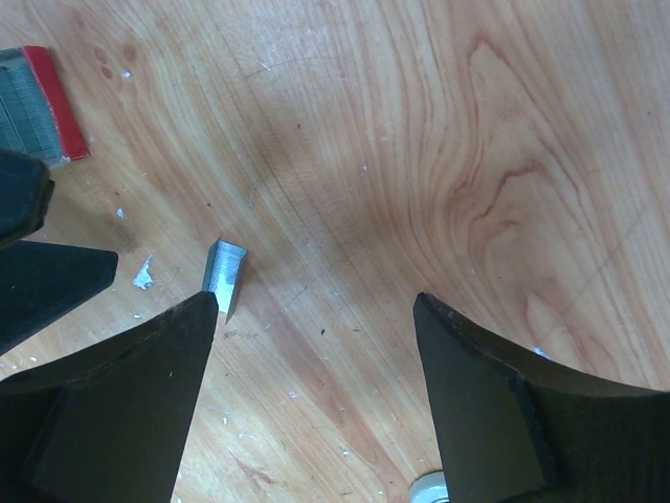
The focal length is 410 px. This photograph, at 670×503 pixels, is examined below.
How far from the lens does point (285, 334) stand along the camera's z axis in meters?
0.168

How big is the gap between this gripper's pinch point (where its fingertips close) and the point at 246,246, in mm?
33

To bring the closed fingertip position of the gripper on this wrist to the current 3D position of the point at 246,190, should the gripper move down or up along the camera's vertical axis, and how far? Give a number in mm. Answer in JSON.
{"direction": "up", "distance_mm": 40}

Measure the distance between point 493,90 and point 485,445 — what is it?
9.6cm

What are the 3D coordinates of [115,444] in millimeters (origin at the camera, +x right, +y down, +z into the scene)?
(-44, 40, 81)

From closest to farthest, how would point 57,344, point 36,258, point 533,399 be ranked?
point 533,399
point 36,258
point 57,344

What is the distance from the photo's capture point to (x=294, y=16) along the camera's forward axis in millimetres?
120

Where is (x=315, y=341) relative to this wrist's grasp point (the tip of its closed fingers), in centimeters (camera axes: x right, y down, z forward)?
(0.0, 1.8, 1.8)

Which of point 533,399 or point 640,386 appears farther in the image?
point 640,386

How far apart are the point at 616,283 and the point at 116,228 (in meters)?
0.184

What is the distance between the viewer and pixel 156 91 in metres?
0.136

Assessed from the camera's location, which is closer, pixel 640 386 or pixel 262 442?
pixel 640 386

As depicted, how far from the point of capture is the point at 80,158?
0.478 feet

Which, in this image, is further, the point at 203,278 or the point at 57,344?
the point at 57,344

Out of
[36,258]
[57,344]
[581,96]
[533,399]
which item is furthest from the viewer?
[57,344]

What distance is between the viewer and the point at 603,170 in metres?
0.123

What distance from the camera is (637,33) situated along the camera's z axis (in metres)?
0.108

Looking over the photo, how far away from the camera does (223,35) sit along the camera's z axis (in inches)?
4.95

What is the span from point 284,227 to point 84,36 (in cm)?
9.1

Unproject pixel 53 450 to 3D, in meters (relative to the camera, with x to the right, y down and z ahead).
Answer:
(-0.044, 0.032, 0.063)

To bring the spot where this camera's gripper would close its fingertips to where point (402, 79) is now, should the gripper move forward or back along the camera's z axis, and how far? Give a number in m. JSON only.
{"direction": "back", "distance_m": 0.027}

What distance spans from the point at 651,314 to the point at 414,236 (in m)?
0.086

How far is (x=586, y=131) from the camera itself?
0.392ft

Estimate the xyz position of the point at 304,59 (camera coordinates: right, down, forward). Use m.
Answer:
(-0.009, -0.058, 0.125)

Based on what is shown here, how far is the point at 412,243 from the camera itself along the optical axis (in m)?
0.143

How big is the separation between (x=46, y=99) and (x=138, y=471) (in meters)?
0.121
